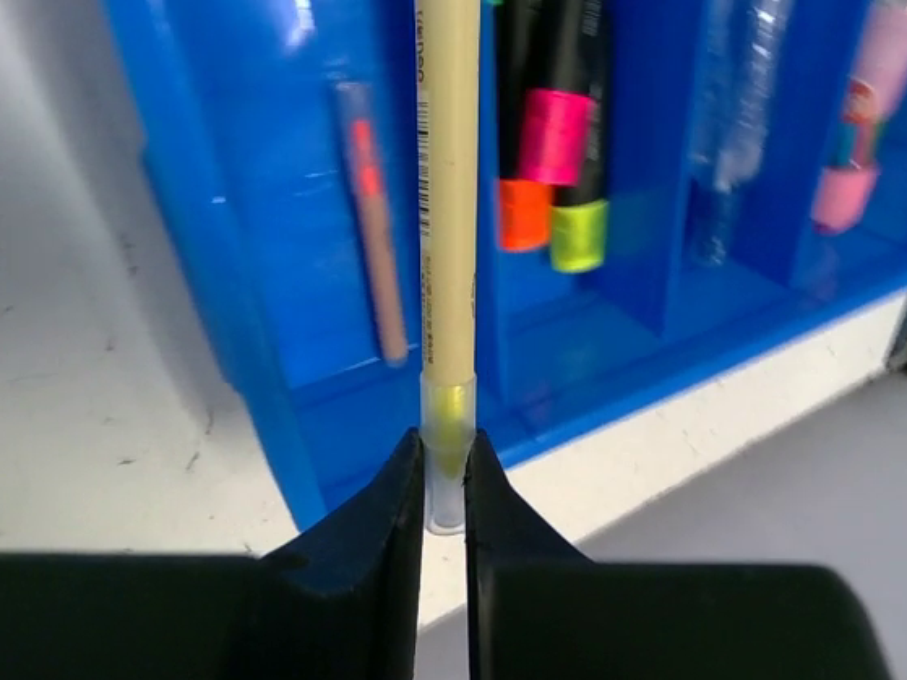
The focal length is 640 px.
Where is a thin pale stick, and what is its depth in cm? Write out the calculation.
Location: (448, 213)
Edge pixels: (421, 251), (476, 251)
Apparent size = 476 − 421 = 55 px
True size ≈ 1.1 cm
Distance = focal length × true size ÷ apparent size = 640 × 1.1 ÷ 55 = 12.8 cm
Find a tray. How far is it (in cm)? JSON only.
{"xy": [198, 213], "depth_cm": 14.2}
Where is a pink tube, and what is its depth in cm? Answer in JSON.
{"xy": [860, 107], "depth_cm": 29.2}
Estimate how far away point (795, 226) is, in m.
0.295
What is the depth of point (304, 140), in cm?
22.3
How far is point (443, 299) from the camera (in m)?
0.124
